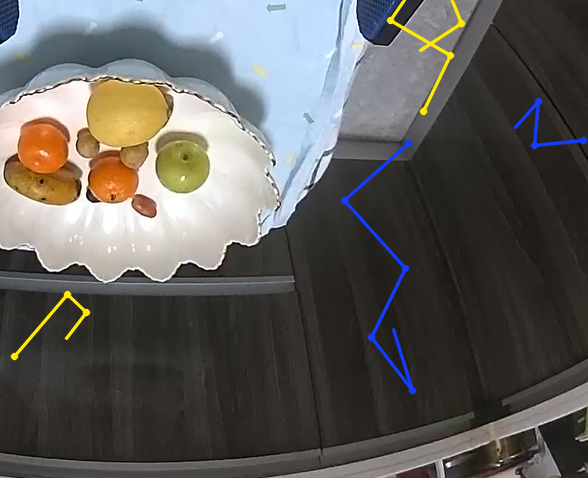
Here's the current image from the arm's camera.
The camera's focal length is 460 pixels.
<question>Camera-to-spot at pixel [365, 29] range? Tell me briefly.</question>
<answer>Maybe 0.104 m.</answer>
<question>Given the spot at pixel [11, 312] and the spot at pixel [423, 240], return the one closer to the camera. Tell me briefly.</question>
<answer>Should be the spot at pixel [11, 312].</answer>
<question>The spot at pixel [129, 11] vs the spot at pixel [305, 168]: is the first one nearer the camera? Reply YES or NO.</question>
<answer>YES.</answer>
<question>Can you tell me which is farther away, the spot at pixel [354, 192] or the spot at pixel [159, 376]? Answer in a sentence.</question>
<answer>I'd go with the spot at pixel [354, 192].</answer>
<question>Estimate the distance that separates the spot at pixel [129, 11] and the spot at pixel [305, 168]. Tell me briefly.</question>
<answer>Straight line: 0.242 m.</answer>
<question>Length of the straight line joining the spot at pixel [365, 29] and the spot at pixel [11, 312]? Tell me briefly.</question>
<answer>roughly 0.796 m</answer>
